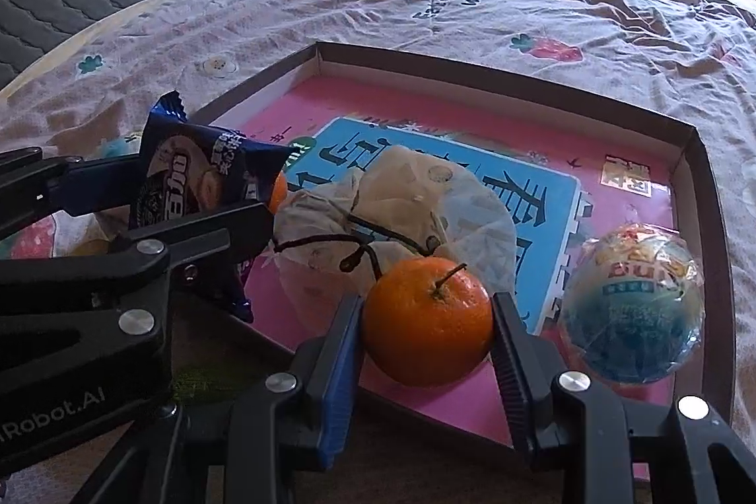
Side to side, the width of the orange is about 0.035 metres.
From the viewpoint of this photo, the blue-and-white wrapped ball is 0.105 metres away.
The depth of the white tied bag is 0.140 metres.
